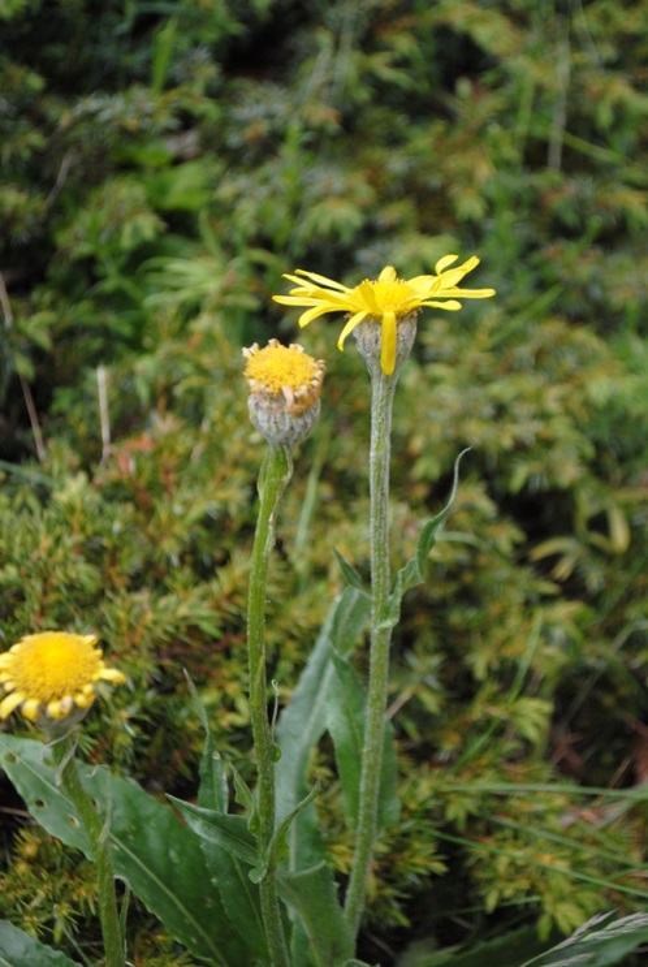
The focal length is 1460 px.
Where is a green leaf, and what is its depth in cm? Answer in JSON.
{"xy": [314, 722], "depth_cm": 40.8}
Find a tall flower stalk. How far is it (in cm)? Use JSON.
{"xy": [383, 359], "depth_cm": 31.9}
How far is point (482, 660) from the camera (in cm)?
47.3
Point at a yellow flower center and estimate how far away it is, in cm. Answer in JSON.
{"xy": [55, 665], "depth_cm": 30.3}
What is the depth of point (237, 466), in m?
0.475
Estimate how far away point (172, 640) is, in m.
0.424
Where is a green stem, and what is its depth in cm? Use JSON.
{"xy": [376, 644], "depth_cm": 34.5}
